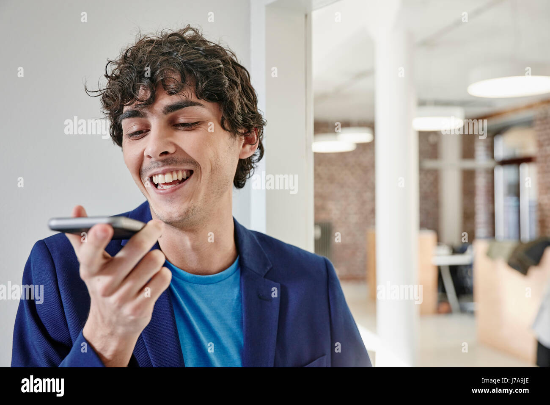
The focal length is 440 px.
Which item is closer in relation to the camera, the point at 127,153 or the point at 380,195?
the point at 127,153

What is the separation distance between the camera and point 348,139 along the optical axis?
528 cm

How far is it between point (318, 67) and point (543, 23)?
6.18 feet

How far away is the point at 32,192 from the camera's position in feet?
3.43

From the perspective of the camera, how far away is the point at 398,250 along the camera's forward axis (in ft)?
8.05

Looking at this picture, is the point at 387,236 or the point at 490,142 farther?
the point at 490,142

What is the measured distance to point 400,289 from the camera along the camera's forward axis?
271 centimetres

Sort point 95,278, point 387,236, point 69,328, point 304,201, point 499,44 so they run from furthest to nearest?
1. point 499,44
2. point 387,236
3. point 304,201
4. point 69,328
5. point 95,278

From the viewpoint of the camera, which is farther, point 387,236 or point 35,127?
point 387,236

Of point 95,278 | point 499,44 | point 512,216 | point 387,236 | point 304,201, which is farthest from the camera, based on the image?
point 512,216

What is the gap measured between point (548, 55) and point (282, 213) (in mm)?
3892

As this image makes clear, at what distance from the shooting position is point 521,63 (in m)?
2.43

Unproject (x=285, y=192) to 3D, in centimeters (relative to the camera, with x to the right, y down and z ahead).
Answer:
(3, -3, 131)

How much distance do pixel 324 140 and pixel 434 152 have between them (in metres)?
2.90

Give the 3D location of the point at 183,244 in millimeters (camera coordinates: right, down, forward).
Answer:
(-225, 104, 1077)

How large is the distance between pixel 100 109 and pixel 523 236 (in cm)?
652

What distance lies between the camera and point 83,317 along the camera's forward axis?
980mm

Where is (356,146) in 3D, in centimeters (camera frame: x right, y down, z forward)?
(139, -94, 738)

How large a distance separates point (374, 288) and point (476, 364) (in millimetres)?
2476

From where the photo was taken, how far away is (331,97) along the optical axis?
215 inches

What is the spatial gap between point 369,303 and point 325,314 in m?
4.72

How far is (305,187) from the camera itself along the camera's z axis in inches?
53.2

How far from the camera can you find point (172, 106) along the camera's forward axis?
1.00 metres
